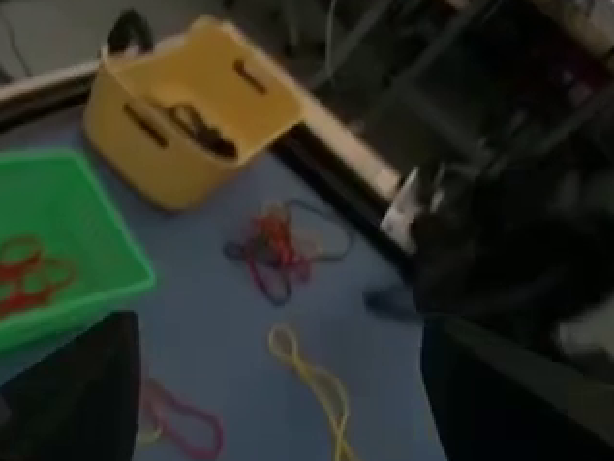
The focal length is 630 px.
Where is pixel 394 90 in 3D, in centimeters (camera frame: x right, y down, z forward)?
(35.5, -58.8, 269.9)

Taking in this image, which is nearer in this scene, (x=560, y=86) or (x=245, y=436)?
(x=245, y=436)

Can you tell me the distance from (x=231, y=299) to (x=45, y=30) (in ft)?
6.292

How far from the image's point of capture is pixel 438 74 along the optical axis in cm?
315.8

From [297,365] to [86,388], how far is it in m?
0.435

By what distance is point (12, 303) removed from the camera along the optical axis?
36.8 cm

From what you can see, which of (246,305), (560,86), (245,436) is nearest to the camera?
(245,436)

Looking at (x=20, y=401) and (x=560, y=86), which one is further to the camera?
(x=560, y=86)

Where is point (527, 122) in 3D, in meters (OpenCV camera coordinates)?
(1.056, -0.521, 3.193)

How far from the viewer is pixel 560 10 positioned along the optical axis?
232.8cm

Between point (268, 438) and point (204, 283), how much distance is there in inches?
5.13

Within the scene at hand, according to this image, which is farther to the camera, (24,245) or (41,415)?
(24,245)

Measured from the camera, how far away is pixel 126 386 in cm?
9.1

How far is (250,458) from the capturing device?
41.5 cm

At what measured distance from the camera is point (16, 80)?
180.3 cm

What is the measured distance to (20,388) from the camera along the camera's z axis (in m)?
0.073

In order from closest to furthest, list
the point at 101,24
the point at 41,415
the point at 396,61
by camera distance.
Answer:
1. the point at 41,415
2. the point at 101,24
3. the point at 396,61

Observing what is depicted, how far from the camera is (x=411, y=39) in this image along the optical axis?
3579mm

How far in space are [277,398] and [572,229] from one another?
0.242 m

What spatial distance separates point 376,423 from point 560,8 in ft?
7.210

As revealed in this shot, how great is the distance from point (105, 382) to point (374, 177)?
0.750m

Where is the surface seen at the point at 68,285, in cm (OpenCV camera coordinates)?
(-15.8, 3.7, 39.9)

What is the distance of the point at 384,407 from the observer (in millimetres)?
534
